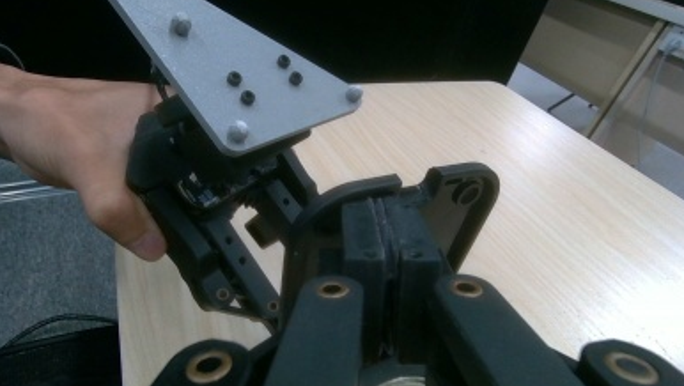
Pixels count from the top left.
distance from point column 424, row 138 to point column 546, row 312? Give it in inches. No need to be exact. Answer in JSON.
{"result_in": 9}
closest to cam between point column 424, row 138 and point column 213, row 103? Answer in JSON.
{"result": "point column 213, row 103"}
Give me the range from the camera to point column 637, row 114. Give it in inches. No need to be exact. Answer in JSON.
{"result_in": 57}
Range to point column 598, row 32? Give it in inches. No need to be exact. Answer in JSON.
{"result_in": 59}
